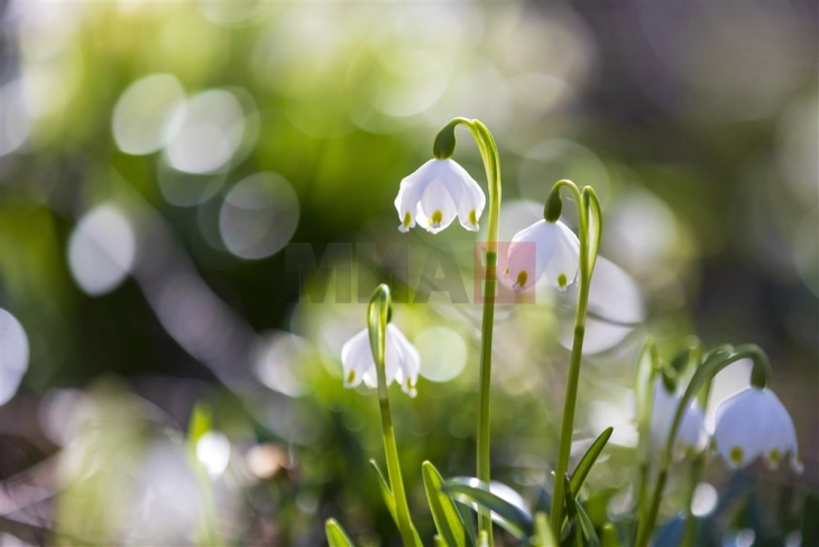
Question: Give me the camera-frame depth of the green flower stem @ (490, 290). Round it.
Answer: 0.31 meters

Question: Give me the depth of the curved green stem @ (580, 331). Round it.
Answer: 0.30 meters

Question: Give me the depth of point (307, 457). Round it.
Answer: 0.46 meters

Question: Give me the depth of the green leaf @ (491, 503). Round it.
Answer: 0.30 meters

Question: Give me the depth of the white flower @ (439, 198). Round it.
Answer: 0.31 meters

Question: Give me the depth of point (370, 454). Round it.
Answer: 0.46 meters

